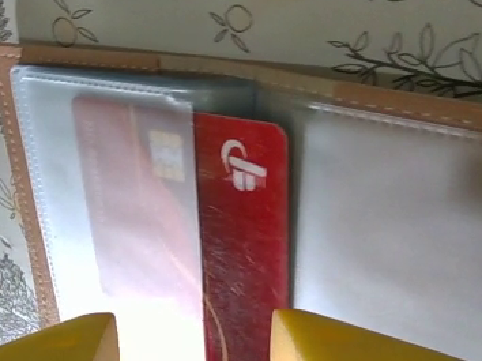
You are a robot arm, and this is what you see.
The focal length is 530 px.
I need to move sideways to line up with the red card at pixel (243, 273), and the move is 1.1 cm right.
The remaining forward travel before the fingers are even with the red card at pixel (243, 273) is 2.6 cm.
